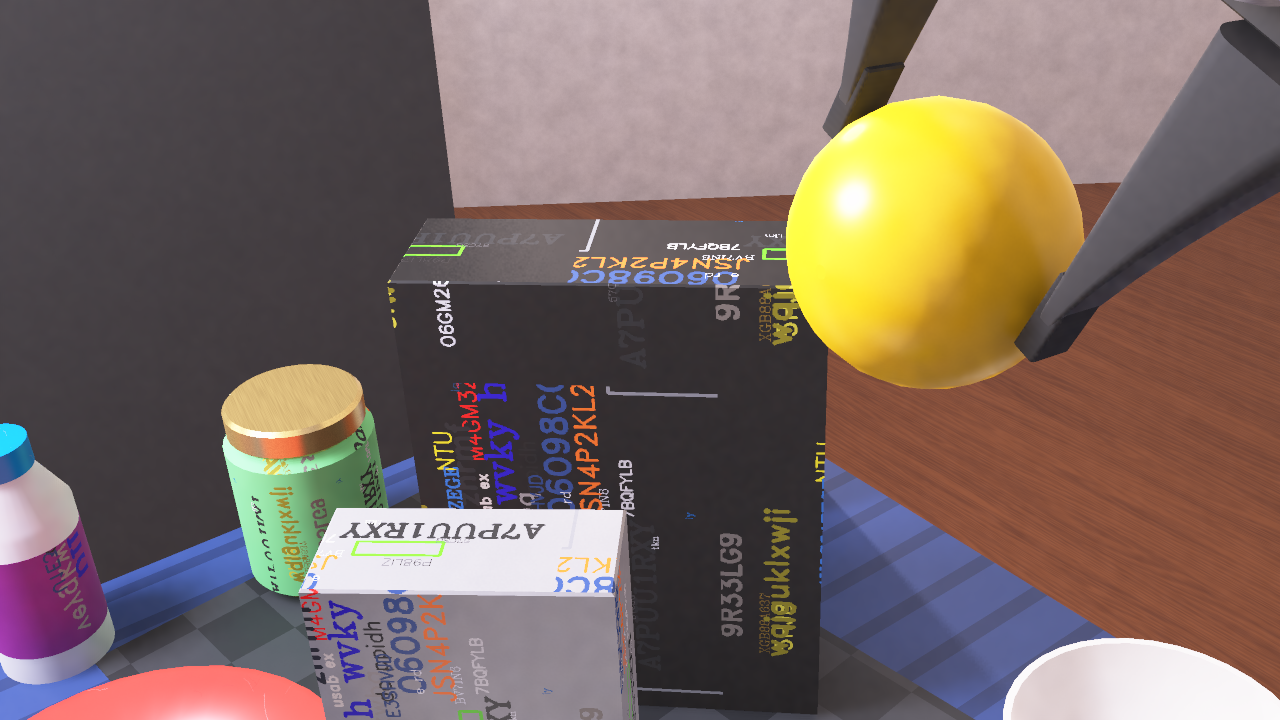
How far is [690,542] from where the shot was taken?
537mm

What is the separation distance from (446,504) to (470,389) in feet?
0.19

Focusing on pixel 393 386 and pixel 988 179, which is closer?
pixel 988 179

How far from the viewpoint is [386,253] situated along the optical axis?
3.391ft

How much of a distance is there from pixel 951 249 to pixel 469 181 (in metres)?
3.21

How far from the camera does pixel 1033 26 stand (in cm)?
321.4

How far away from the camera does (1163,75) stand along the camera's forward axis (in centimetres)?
327.1

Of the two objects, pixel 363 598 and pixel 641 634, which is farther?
pixel 641 634

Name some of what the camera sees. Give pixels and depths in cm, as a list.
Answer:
- ball (930,240): 27.7 cm
- box (639,422): 51.1 cm

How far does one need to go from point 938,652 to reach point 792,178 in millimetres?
2879

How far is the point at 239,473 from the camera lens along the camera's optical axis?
0.62 metres

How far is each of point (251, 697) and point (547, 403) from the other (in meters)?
0.20

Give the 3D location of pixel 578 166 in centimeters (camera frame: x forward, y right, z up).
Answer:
(340.1, -15.5, 48.9)

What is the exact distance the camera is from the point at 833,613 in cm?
63.2

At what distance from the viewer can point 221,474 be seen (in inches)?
40.17

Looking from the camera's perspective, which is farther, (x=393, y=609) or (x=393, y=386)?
(x=393, y=386)

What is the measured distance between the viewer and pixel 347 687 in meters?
0.38

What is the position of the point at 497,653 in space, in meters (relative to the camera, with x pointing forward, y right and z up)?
(0.374, -0.040, -0.082)
